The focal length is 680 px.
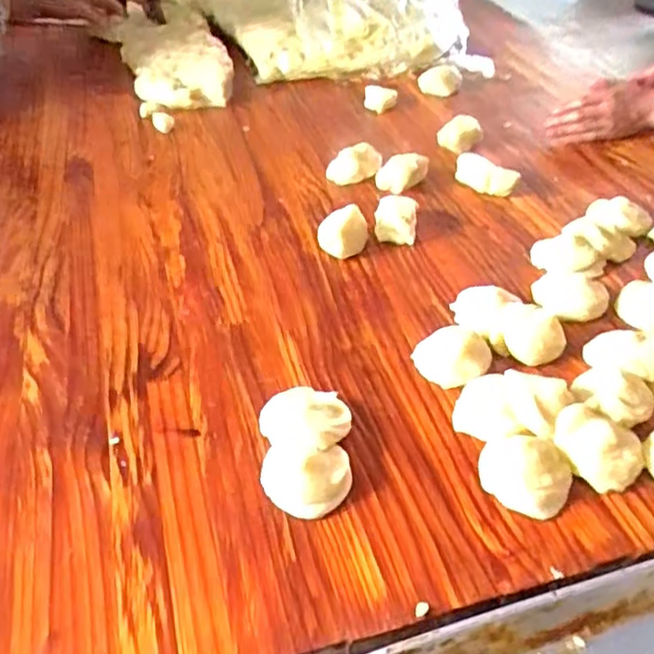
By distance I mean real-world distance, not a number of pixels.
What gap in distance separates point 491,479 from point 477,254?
408 mm

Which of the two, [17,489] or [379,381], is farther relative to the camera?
[379,381]

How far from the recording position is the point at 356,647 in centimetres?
52.1

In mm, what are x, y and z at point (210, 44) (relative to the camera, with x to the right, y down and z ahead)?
(-237, -575, 1386)

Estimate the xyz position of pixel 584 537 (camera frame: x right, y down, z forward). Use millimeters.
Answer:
(224, 183, 590)

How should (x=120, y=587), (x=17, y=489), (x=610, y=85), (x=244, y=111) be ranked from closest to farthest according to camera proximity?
(x=120, y=587)
(x=17, y=489)
(x=610, y=85)
(x=244, y=111)

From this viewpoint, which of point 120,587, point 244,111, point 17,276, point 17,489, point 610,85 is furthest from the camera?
point 244,111

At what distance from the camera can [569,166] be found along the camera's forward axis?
3.916 feet

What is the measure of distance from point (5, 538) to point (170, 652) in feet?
0.613

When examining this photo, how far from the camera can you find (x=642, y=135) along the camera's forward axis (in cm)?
115.7

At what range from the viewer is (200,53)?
4.716ft

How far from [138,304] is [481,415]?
43.2 cm

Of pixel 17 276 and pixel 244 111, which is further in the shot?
pixel 244 111

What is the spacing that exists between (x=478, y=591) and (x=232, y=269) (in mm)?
502

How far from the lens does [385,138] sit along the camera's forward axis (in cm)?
124.7

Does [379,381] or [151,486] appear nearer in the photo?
[151,486]

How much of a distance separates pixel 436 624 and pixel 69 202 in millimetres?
825

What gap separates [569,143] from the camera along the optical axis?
46.47 inches

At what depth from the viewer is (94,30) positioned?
156.3 cm

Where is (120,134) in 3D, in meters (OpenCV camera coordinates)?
(-0.352, -0.328, 1.160)

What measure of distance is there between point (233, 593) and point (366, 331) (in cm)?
35.3

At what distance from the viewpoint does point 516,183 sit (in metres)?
1.024

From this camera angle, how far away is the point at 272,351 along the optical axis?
2.554ft
